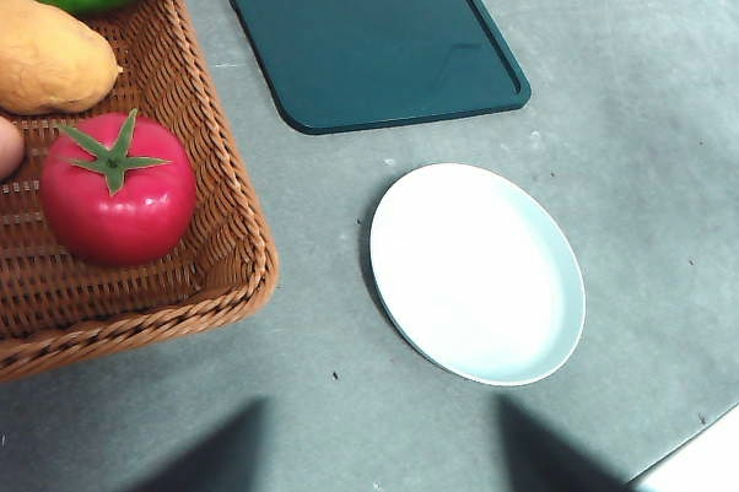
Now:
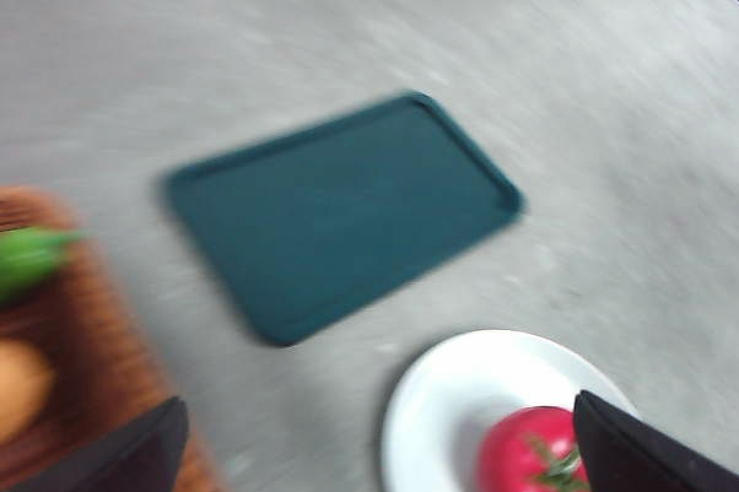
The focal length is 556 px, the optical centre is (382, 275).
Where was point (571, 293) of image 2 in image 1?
[548, 172]
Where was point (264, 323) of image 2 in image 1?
[294, 108]
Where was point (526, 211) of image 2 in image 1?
[528, 102]
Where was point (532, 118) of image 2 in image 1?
[552, 35]
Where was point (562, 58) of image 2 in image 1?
out of view
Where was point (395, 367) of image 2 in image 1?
[393, 176]
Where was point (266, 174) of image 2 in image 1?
[318, 3]
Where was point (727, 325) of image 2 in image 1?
[670, 235]
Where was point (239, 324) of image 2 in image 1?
[273, 105]
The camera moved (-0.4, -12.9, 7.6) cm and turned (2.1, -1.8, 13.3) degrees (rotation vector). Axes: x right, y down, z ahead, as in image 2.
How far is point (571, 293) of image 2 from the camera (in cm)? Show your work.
Same point in image 1: (548, 172)
Lens distortion: small
Corrected for the turn = (548, 172) rotated by (-2.1, 1.8, -13.3) degrees = (540, 155)
Parallax in y = 155 - 293 = -138 px
Pixels from centre = 155 - 275 = -120 px
Depth = (focal length × move down - pixels from centre × move ahead) / parallax = (556 × (-12.9) - (-120) × 7.6) / (-138) = (-7172.4 - (-912)) / (-138) = -6260.4 / (-138) = 45.4 cm
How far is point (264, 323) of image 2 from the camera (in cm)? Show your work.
Same point in image 1: (294, 108)
Lens distortion: small
Corrected for the turn = (294, 108) rotated by (-2.1, 1.8, -13.3) degrees = (279, 153)
Parallax in y = 153 - 323 = -170 px
Pixels from centre = 153 - 275 = -122 px
Depth = (focal length × move down - pixels from centre × move ahead) / parallax = (556 × (-12.9) - (-122) × 7.6) / (-170) = (-7172.4 - (-927.2)) / (-170) = -6245.2 / (-170) = 36.7 cm
